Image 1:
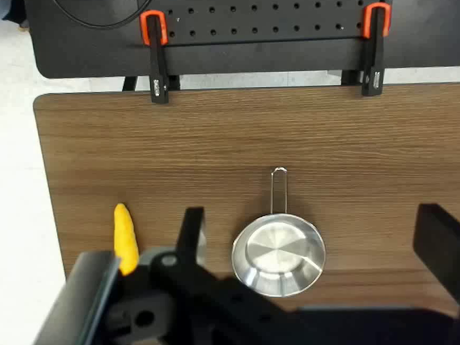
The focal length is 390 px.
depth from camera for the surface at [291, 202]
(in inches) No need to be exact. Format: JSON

{"value_in": 22}

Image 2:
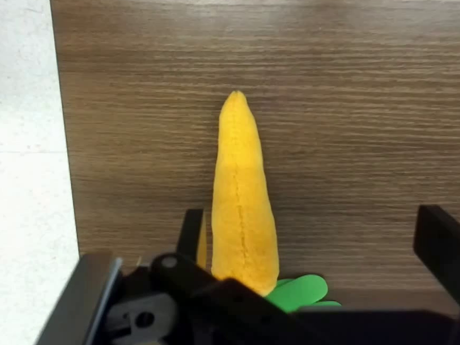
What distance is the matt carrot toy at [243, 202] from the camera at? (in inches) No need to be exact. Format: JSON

{"value_in": 8}

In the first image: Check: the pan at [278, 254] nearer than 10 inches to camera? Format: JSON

{"value": false}

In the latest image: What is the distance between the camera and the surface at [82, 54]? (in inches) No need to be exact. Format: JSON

{"value_in": 9}

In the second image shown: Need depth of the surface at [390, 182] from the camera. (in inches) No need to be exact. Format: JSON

{"value_in": 9}

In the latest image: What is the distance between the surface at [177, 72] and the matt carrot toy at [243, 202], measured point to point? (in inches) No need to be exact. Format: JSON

{"value_in": 3}

